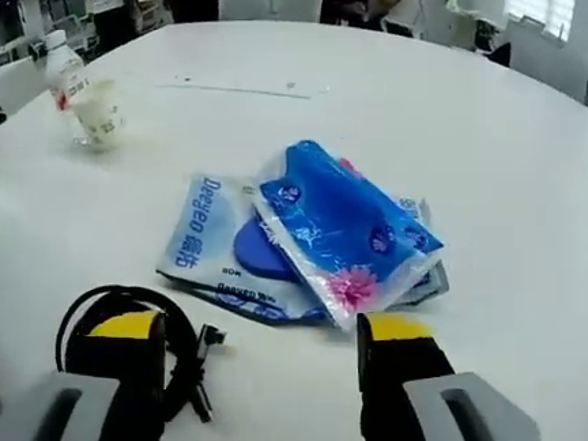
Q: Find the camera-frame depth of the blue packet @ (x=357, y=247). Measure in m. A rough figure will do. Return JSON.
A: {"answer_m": 0.18}
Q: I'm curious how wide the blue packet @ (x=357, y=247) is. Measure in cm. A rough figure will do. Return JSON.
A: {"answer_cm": 8}
